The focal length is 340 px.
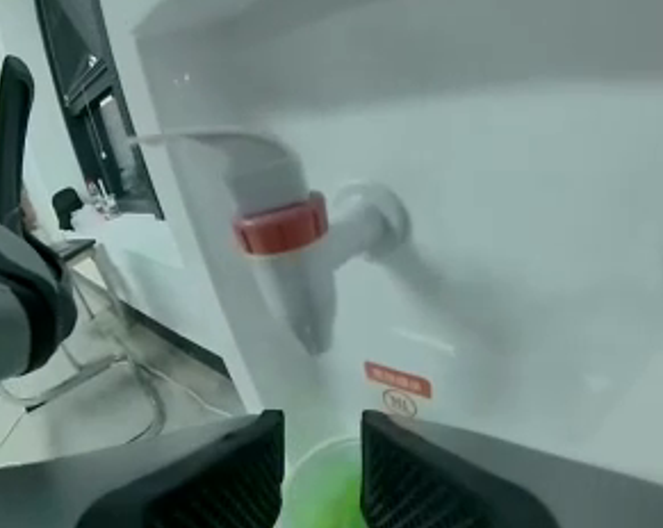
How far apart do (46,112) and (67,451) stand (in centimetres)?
182.0

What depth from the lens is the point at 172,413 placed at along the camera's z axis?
0.931m

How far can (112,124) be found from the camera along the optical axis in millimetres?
1620

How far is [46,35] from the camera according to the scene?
4.595ft

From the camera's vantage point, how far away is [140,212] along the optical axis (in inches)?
63.07

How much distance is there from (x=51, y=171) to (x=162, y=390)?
5.107 feet

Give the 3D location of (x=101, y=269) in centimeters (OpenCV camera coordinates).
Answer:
(-94.3, 3.2, 124.9)

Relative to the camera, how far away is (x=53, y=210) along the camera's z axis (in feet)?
5.412

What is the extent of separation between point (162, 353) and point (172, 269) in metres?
0.431

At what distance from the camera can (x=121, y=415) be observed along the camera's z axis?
94.0 cm

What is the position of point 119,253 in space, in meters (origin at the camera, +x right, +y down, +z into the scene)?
(-0.796, -0.032, 1.166)

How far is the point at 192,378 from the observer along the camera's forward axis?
106.2 centimetres

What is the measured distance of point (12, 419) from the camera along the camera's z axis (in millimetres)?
910
